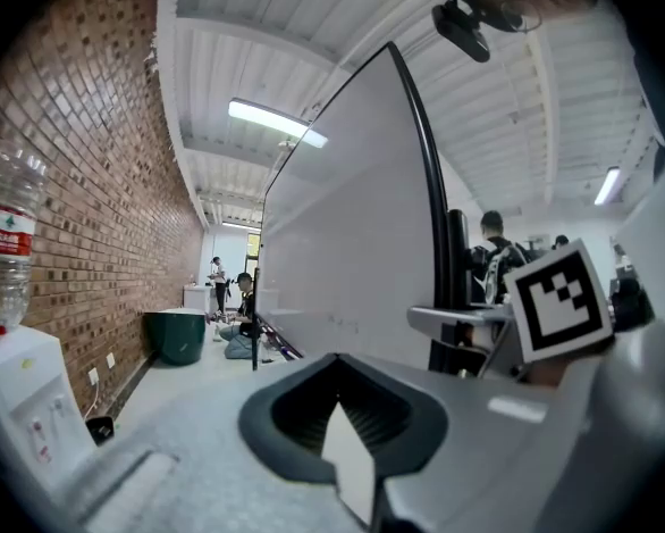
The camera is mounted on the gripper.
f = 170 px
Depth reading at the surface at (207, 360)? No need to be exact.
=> 1.4m
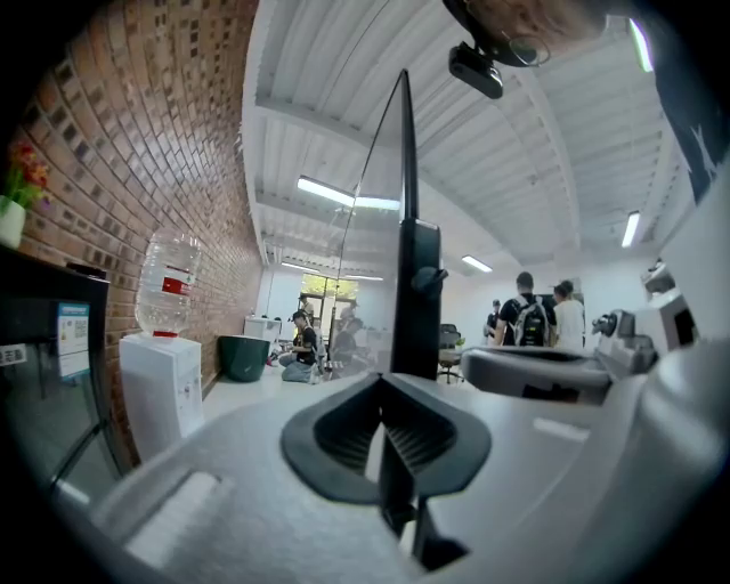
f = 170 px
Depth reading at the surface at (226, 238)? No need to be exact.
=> 1.4m
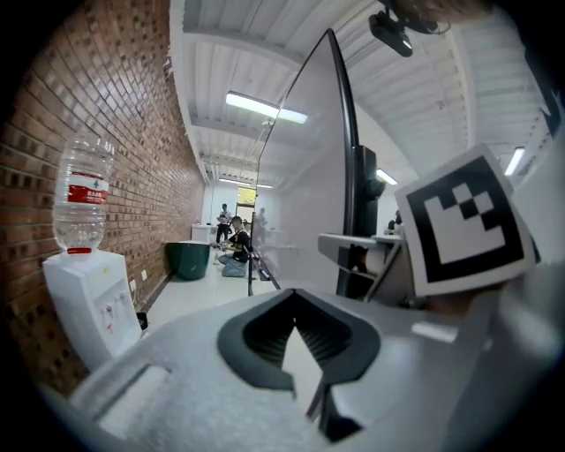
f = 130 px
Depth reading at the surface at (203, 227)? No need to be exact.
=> 2.9m
